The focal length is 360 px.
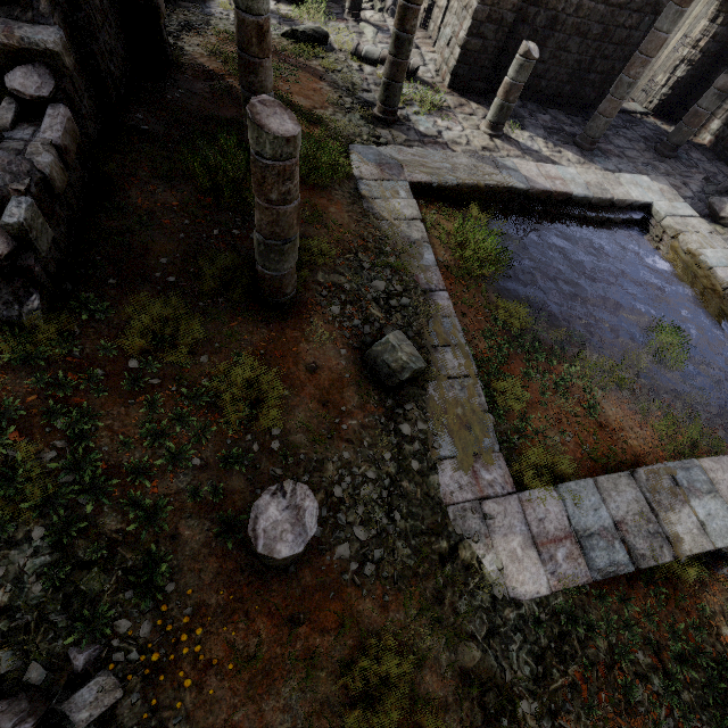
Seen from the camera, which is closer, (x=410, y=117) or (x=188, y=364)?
(x=188, y=364)

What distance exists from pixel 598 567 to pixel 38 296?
24.5 ft

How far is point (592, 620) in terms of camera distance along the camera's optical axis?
15.1 feet

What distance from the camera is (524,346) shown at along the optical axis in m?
7.12

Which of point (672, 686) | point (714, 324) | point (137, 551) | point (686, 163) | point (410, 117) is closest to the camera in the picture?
point (137, 551)

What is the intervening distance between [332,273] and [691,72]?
17.1 m

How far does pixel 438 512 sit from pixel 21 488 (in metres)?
4.42

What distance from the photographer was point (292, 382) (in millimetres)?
4930

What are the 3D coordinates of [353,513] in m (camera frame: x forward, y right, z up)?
(4.42, -0.13, -1.82)

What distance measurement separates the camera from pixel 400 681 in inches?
143

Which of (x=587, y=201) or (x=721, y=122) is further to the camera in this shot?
(x=721, y=122)

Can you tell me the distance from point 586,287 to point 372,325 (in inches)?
234

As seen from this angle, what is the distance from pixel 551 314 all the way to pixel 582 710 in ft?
21.4

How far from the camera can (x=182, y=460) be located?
3869mm

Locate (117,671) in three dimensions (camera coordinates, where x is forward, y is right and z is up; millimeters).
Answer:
(3029, -2050, -2561)

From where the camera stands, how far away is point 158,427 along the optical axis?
3943 mm

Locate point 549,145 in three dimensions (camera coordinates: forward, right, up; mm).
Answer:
(11664, 5960, 7017)

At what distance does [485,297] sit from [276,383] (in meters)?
5.03

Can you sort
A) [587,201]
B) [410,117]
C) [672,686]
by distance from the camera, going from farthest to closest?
[410,117] → [587,201] → [672,686]

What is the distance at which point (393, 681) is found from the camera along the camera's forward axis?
11.7ft

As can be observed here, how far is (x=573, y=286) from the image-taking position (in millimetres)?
8672

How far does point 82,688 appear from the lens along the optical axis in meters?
2.90

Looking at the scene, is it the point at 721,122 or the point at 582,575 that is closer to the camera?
the point at 582,575
